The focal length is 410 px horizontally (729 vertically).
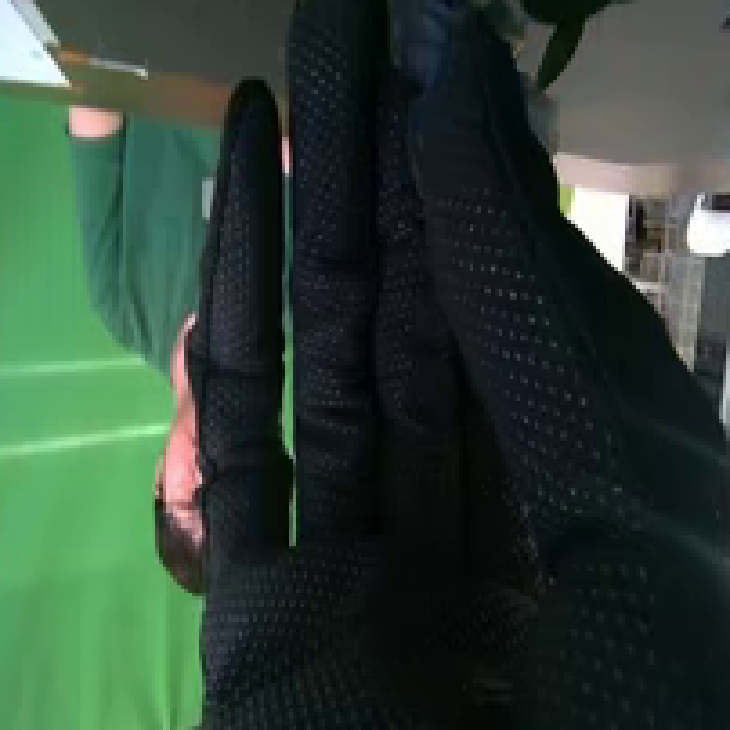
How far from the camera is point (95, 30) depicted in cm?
16.4

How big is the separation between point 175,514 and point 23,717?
0.755 meters

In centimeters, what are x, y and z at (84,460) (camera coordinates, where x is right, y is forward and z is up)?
(-74.6, 108.6, -14.3)

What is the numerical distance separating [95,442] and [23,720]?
0.459 m

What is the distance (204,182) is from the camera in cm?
74.6

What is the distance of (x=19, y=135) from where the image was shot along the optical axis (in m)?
0.934

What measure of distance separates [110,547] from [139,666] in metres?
0.233

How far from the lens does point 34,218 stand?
96.6cm

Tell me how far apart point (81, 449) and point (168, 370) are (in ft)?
1.537

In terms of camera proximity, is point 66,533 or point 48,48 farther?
point 66,533

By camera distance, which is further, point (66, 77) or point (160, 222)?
point (160, 222)

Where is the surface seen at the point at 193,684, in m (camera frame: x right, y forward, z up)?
(-0.547, 1.303, -0.573)

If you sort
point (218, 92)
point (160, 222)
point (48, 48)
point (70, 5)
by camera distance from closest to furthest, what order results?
point (70, 5) < point (48, 48) < point (218, 92) < point (160, 222)

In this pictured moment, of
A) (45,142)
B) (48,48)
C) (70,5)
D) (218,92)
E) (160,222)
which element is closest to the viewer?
(70,5)

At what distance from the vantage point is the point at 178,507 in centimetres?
74.8

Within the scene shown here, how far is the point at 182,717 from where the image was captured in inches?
51.04

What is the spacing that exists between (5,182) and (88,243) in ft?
1.496

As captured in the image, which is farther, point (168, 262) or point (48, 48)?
point (168, 262)

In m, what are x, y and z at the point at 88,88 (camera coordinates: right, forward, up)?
(-0.163, 0.239, 0.092)

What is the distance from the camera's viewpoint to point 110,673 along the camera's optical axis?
1.179 m

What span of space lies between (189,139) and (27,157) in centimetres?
52.6

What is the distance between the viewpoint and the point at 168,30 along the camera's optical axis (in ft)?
0.538

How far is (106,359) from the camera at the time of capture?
3.532 feet
